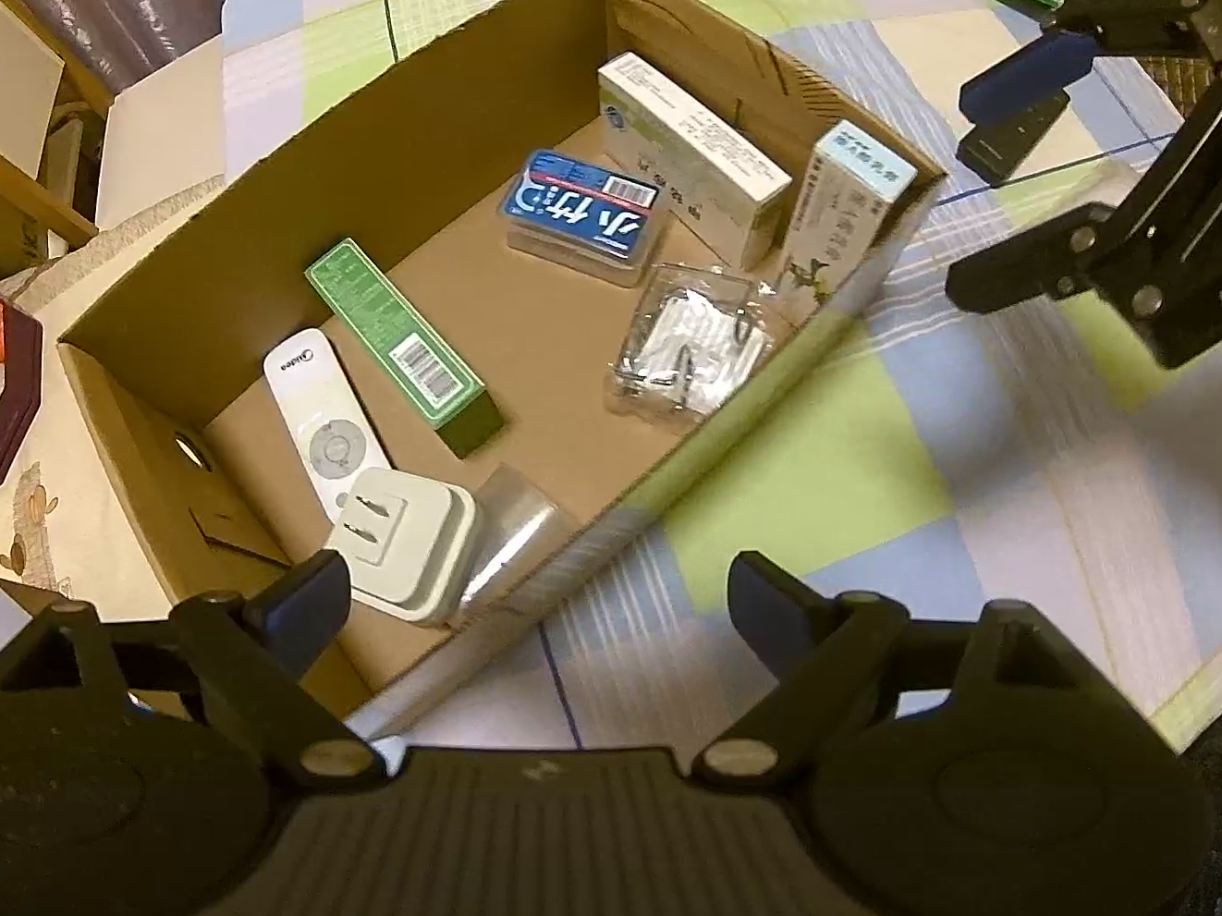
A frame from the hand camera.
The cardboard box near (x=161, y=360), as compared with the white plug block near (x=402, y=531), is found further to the left in the image.
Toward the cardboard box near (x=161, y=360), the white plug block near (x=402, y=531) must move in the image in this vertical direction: up.
